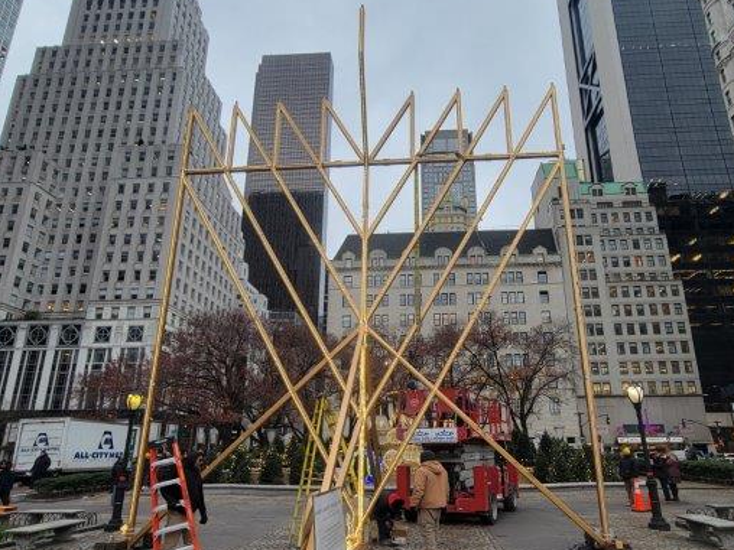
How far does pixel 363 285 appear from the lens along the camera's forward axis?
27.5 feet

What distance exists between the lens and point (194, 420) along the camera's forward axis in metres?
38.2

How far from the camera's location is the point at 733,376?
73.4m

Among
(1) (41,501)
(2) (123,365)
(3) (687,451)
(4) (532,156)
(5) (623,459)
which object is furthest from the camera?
(2) (123,365)

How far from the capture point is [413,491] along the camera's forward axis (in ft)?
27.3

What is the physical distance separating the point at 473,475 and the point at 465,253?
6297cm

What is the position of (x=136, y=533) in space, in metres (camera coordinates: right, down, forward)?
(-4.23, 4.83, 9.22)

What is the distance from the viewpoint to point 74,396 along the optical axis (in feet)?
244

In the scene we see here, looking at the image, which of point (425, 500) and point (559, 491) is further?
point (559, 491)

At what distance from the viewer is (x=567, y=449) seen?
2747 cm

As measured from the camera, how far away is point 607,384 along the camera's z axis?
218ft

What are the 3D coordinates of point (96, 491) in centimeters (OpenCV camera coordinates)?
(-1262, 1030, 2375)

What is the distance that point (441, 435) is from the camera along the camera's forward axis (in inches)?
506

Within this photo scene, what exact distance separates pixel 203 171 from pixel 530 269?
216 feet

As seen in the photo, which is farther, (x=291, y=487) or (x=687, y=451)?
(x=687, y=451)

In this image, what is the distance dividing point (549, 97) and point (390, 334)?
44503mm

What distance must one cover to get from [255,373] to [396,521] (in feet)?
100

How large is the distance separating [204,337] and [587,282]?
57.5 metres

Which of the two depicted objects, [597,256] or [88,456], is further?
[597,256]

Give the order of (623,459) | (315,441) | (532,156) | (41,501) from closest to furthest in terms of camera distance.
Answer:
(315,441), (532,156), (623,459), (41,501)

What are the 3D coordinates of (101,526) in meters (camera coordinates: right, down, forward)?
(-6.96, 6.72, 13.29)

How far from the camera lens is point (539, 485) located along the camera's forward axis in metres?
7.69

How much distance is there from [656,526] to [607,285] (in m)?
68.4
